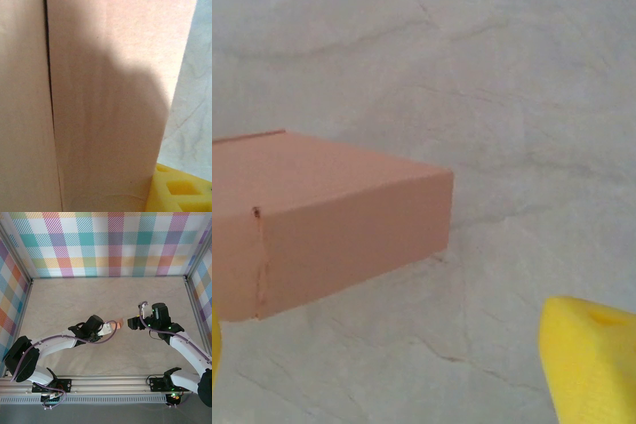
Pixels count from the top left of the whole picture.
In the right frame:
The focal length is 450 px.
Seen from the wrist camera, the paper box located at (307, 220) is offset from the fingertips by 24 mm left.
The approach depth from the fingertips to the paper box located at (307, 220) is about 64 mm.
